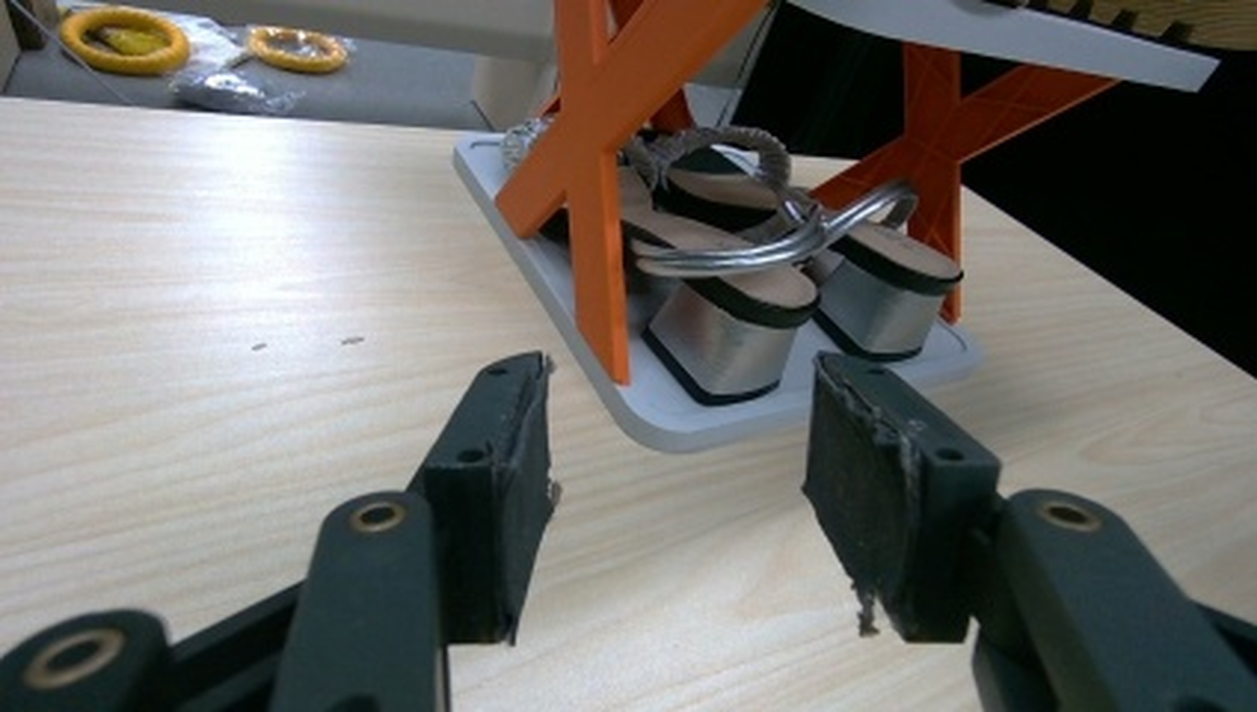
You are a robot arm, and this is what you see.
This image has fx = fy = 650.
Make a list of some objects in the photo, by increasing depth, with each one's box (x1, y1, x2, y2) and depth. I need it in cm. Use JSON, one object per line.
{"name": "silver heeled sandal", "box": [504, 119, 824, 406], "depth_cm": 25.3}
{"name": "silver heeled sandal", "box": [806, 181, 964, 362], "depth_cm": 31.0}
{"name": "clear plastic bag", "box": [169, 68, 302, 116], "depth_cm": 161.2}
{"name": "yellow ring", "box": [249, 27, 347, 74], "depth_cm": 195.8}

